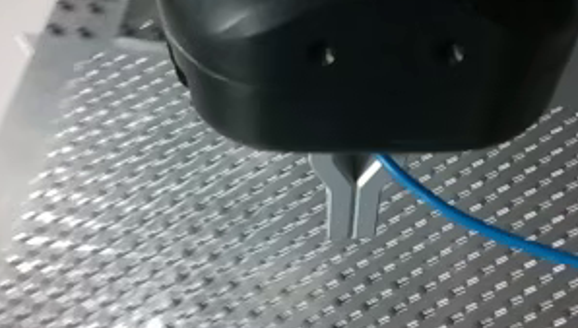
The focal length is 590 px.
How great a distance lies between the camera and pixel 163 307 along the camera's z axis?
16.90 inches

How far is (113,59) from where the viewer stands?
1.790ft

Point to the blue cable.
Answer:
(509, 239)

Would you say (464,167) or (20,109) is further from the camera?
(20,109)

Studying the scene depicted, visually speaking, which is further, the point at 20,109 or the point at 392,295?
the point at 20,109

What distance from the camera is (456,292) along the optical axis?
0.42m

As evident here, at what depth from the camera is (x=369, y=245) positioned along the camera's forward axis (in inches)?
17.31

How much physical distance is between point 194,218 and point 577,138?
12.24 inches

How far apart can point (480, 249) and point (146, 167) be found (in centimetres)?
27.2

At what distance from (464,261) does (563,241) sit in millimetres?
75

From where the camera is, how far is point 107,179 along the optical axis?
486mm

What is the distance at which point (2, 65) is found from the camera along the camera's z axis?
0.56 meters

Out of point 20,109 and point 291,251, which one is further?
point 20,109

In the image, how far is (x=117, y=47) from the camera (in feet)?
1.81

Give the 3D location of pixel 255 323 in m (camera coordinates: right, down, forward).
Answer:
(-0.025, 0.115, 0.418)

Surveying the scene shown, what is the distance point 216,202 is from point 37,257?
0.466ft

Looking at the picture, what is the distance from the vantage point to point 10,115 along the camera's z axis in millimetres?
525

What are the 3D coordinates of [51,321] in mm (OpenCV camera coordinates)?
(-174, 116, 432)
